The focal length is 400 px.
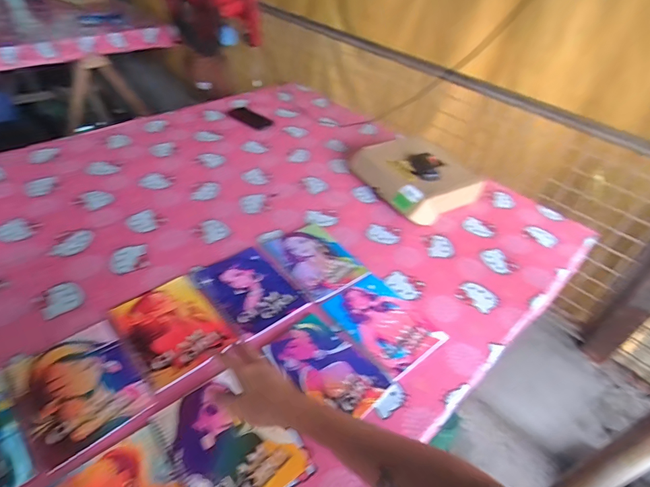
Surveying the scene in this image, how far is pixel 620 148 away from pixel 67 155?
4.869 feet

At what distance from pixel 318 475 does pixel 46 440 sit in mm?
381

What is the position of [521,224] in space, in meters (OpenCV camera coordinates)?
(0.539, -0.053, 1.089)

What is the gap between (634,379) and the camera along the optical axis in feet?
4.084

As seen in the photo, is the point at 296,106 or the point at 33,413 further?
the point at 296,106

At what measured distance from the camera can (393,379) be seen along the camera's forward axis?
674 mm

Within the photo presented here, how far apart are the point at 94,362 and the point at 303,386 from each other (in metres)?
0.340

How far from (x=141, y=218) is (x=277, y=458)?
637 millimetres

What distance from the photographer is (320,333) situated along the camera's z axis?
72.5 centimetres

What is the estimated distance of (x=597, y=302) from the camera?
4.008ft

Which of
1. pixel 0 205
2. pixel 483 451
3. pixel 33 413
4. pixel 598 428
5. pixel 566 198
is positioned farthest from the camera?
pixel 483 451

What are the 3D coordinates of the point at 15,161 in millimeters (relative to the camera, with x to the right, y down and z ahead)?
(-825, -218, 1055)

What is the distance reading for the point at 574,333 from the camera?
131.0 cm

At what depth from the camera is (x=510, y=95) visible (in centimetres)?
110.9

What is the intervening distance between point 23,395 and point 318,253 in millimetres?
568

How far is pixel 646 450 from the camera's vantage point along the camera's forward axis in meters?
0.659

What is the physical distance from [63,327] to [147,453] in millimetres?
317

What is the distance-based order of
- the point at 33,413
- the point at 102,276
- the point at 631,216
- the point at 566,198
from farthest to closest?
the point at 566,198 → the point at 631,216 → the point at 102,276 → the point at 33,413

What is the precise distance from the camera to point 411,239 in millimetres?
974

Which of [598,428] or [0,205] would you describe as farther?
[598,428]

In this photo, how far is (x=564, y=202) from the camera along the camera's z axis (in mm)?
1176

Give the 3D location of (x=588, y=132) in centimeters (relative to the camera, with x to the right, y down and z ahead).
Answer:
(67.4, -28.5, 101.5)

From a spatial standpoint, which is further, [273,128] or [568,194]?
[273,128]
